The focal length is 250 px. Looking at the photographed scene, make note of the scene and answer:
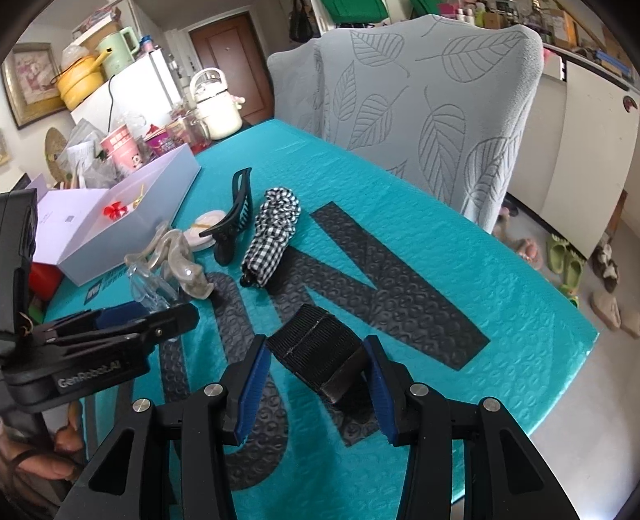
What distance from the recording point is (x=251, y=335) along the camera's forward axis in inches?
6.04

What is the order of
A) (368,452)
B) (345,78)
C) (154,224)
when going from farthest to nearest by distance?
(345,78), (154,224), (368,452)

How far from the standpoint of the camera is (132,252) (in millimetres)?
259

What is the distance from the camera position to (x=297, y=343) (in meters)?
0.091

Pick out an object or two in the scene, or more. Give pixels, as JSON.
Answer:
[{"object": "black elastic band", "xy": [317, 356]}]

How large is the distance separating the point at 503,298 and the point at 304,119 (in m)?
0.759

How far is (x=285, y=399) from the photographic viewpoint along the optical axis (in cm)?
11.9

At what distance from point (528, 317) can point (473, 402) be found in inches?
2.20

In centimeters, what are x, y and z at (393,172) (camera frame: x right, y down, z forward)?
(11.8, -14.2, 37.8)

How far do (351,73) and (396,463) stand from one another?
1.780 feet

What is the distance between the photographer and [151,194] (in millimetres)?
257

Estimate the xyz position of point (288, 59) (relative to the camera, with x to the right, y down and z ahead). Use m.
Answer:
(-0.113, -0.746, 0.713)

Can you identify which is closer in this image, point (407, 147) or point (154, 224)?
point (154, 224)

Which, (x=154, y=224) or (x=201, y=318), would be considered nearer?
(x=201, y=318)

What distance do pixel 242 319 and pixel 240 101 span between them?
0.593 m

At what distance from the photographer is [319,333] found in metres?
0.092

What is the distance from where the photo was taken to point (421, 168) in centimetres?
33.3

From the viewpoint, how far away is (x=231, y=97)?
50.0cm
